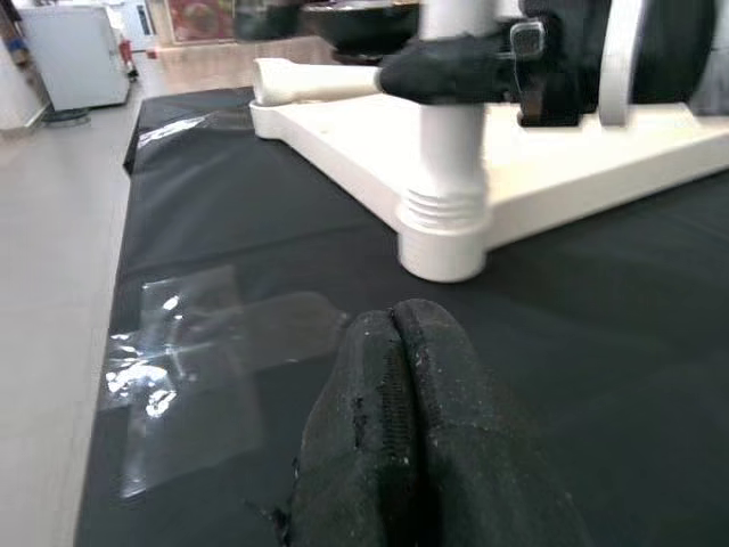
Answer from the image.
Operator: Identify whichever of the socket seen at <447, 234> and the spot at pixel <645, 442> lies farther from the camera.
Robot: The socket seen at <447, 234> is farther.
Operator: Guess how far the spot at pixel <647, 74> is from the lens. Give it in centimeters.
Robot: That's 16.2 cm.
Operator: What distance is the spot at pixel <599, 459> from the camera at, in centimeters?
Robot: Around 17.2 cm.
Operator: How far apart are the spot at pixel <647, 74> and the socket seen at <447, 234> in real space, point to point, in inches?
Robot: They're about 4.3 in apart.
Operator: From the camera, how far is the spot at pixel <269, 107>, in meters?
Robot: 0.478 m, roughly.
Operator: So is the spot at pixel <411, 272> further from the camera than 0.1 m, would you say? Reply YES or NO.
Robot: YES
